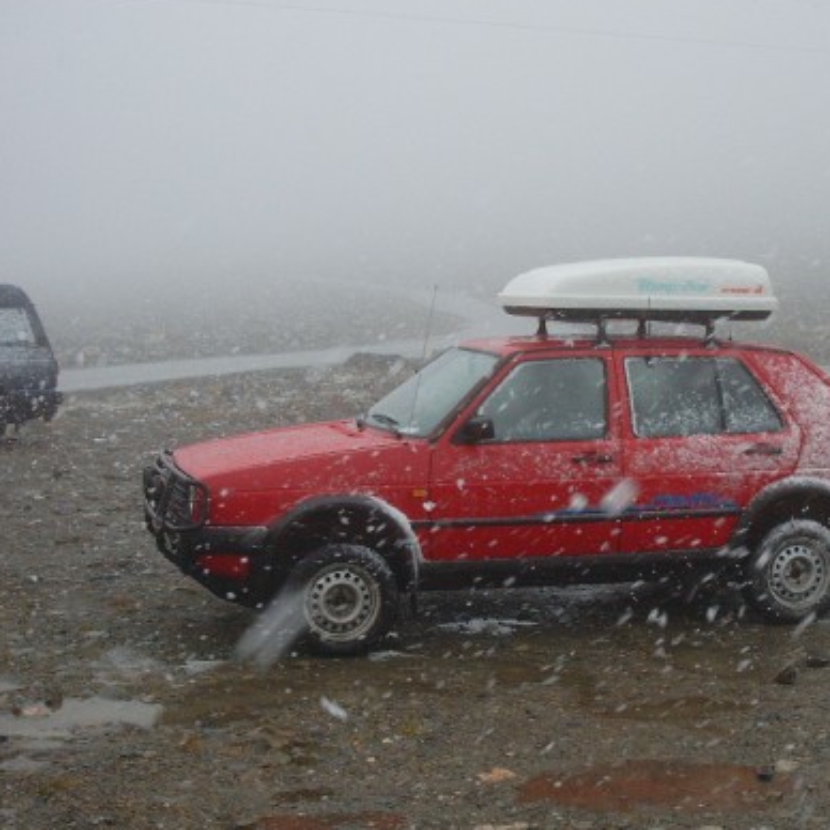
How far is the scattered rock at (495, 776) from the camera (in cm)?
528.1
